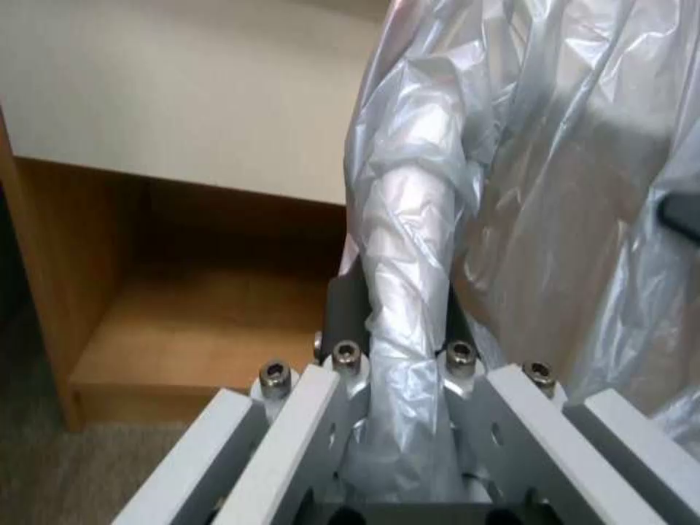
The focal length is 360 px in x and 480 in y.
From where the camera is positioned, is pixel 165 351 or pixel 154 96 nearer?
pixel 154 96

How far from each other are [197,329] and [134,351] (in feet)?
0.255

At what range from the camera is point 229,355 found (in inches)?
18.60

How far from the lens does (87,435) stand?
16.96 inches

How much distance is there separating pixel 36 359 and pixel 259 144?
41.9 cm

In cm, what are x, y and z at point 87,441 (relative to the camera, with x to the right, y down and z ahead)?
(-31.9, 16.6, 42.6)

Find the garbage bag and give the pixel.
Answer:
(408, 240)

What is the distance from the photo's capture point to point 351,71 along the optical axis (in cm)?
30.0

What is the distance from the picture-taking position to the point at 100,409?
43.3 centimetres

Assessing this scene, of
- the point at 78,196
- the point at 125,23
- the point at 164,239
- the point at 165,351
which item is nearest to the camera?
the point at 125,23

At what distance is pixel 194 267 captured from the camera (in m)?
0.567

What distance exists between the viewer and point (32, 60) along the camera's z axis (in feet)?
0.870

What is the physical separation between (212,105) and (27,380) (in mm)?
405

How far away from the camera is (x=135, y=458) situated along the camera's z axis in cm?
42.6

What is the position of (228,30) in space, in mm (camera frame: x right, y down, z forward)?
(-94, -134, 275)

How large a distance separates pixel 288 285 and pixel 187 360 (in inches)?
7.22

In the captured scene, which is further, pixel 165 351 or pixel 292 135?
pixel 165 351

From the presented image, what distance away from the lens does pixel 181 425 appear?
1.515 feet
